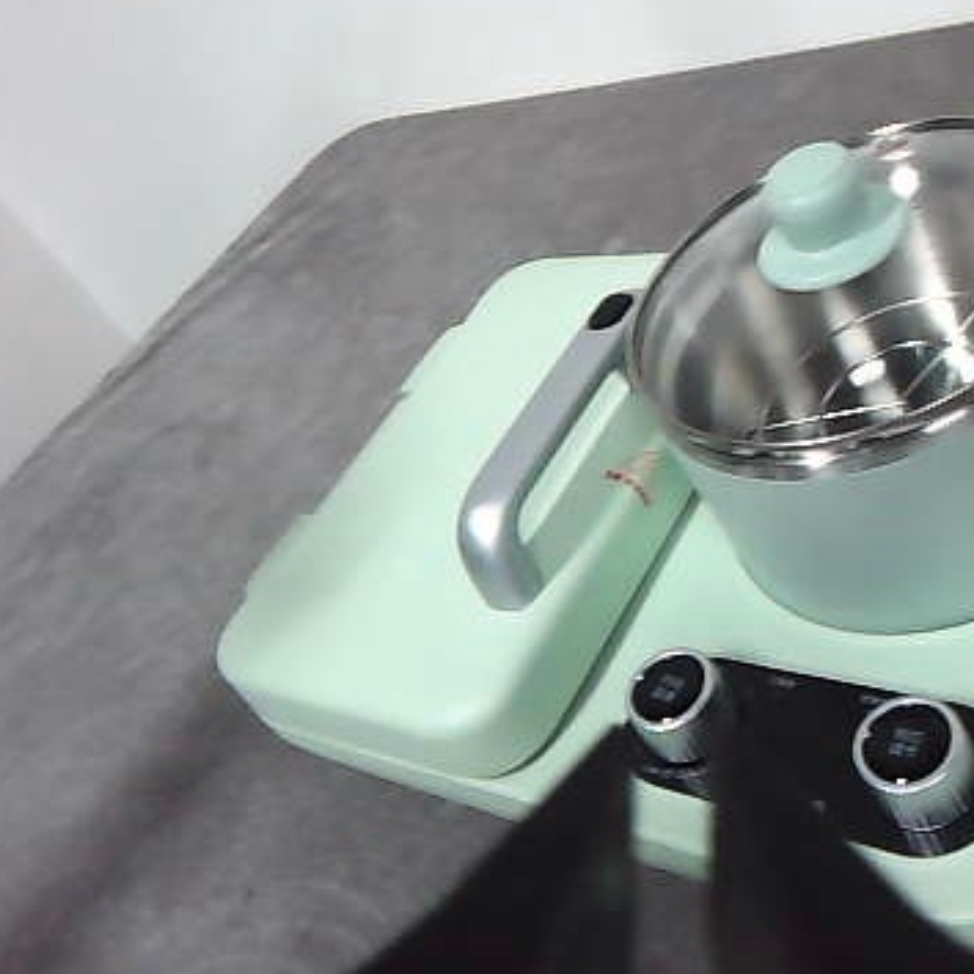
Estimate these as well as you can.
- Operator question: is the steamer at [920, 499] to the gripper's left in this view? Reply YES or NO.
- NO
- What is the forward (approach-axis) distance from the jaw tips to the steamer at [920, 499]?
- about 23.2 cm
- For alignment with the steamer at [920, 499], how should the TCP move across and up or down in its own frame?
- right 7.4 cm / down 6.9 cm
